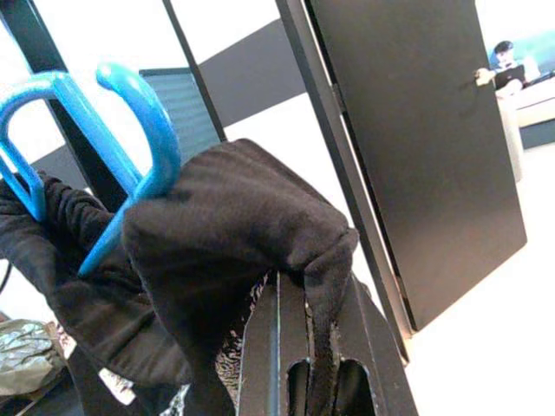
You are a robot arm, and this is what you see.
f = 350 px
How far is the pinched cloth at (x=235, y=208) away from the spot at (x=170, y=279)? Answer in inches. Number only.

1.2

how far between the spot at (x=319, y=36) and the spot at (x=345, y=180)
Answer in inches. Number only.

18.0

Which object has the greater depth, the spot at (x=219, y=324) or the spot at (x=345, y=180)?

spot at (x=345, y=180)

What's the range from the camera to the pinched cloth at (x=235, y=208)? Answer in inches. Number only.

3.5

